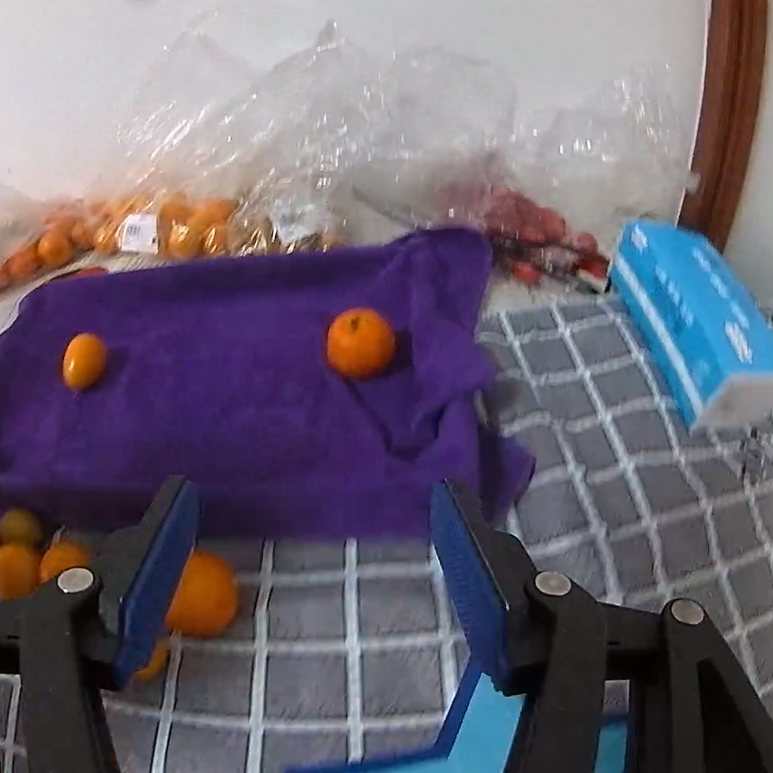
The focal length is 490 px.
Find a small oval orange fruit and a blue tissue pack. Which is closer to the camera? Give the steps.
Small oval orange fruit: pixel (359, 337), depth ≈ 29.0 cm
Blue tissue pack: pixel (723, 362), depth ≈ 20.8 cm
Compare the depths: 20.8 < 29.0
Closer to the camera: blue tissue pack
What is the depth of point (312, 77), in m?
0.402
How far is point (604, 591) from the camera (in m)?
0.182
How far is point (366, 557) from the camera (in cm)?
22.8
